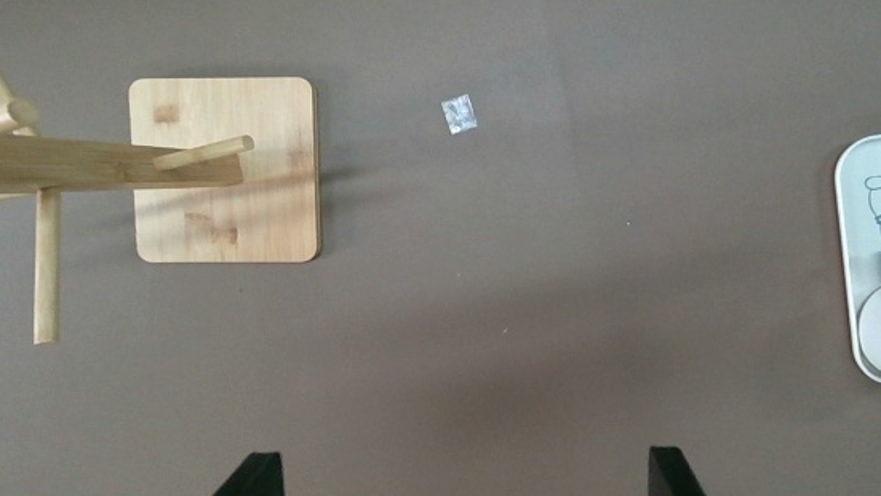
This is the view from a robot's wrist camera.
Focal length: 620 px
Where does the small pale scrap lie vertically with respect to the gripper's line of approach, according to the wrist camera? A rough figure will do. Use a full sentence.
=> Measured in the wrist cam image, the small pale scrap's vertical distance from the end effector's aim line is 13 centimetres up.
Tell me whether the jaws would still fall short of the small pale scrap once pushed 20 centimetres along their axis. True or false?
=> true
hmm, the small pale scrap... left of my hand or right? Use a full sentence.
=> In this image, the small pale scrap sits on the gripper's left.
